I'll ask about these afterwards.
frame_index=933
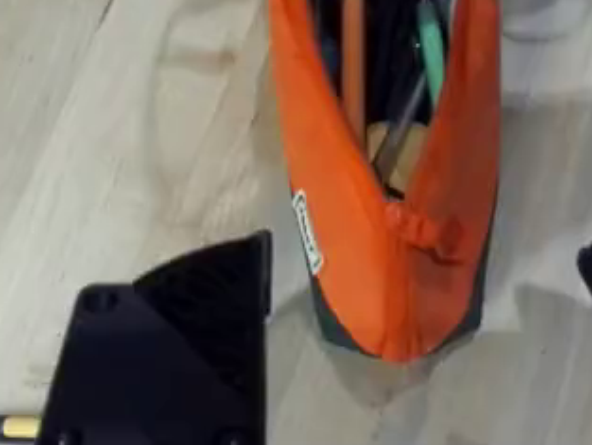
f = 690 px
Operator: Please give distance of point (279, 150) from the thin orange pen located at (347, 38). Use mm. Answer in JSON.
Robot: {"result_mm": 109}
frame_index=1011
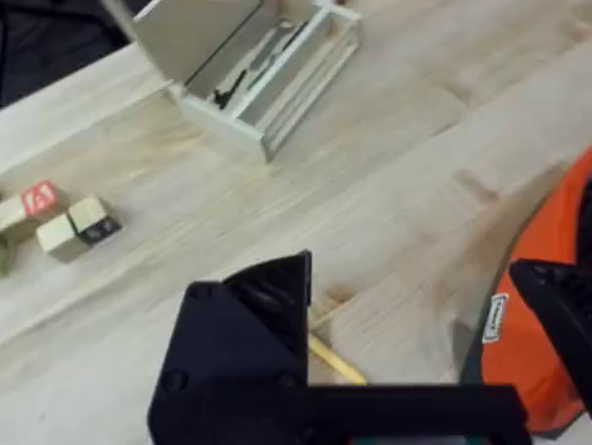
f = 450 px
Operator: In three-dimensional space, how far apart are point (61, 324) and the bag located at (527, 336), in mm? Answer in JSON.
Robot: {"result_mm": 386}
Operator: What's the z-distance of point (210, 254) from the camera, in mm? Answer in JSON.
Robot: {"result_mm": 419}
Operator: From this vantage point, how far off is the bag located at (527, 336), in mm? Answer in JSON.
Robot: {"result_mm": 288}
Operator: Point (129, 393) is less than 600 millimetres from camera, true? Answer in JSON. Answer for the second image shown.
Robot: {"result": true}
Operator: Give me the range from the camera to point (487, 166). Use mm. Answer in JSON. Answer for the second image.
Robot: {"result_mm": 414}
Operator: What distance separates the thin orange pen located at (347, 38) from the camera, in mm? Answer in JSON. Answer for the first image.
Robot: {"result_mm": 281}
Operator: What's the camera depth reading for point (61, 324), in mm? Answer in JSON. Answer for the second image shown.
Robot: {"result_mm": 414}
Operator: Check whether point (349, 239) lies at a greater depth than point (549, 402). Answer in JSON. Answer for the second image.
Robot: {"result": true}
